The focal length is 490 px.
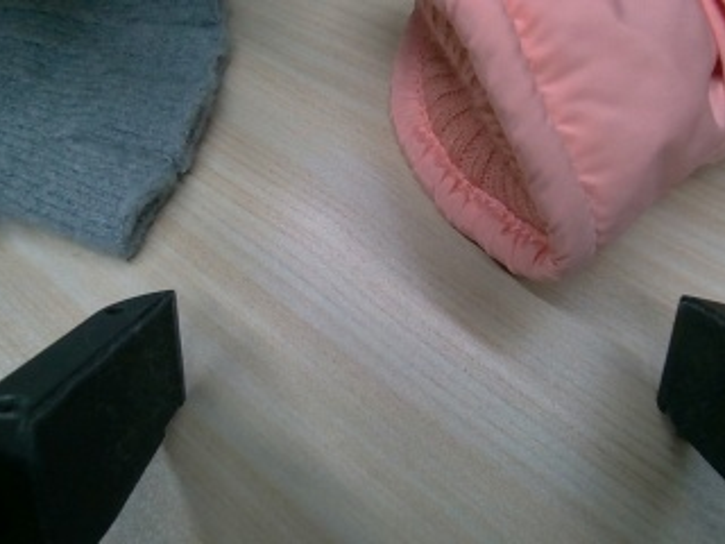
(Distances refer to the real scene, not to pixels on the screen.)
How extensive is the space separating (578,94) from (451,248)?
44 millimetres

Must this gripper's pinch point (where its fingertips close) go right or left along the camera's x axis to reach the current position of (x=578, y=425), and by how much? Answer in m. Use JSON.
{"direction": "right", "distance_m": 0.031}

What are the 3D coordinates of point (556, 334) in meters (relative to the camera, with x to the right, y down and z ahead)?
(0.041, 0.013, 0.102)

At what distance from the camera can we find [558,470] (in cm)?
9.0

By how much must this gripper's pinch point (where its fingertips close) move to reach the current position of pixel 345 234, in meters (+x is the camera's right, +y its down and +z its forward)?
(-0.015, -0.017, 0.002)

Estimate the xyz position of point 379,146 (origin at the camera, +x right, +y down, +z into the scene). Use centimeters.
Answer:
(0.4, -3.2, 12.5)

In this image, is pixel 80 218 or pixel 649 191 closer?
pixel 649 191

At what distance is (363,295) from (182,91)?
74mm

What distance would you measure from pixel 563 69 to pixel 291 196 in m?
0.066

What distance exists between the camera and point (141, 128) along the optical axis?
12.4 cm

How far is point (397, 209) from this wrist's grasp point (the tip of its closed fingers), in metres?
0.024

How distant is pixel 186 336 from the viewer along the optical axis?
10.4cm

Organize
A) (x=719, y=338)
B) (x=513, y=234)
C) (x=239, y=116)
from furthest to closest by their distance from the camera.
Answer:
(x=239, y=116), (x=513, y=234), (x=719, y=338)

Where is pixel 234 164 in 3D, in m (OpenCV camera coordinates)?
(-0.032, -0.027, 0.124)

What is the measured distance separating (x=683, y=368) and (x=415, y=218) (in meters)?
0.061

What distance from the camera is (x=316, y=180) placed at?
0.121 m

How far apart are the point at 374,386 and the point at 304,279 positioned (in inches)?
1.11

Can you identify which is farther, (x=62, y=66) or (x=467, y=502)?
(x=62, y=66)

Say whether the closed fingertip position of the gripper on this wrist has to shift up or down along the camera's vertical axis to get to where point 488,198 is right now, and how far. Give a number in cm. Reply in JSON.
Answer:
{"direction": "up", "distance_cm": 2.5}

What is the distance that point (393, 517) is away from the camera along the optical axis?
88 mm

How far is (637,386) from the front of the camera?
97 millimetres

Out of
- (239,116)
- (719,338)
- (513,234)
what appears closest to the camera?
(719,338)

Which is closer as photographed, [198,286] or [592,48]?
[592,48]

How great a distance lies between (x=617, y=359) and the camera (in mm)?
99

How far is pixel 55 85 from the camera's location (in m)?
0.130

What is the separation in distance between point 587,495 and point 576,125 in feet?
0.214

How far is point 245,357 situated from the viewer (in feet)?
0.333
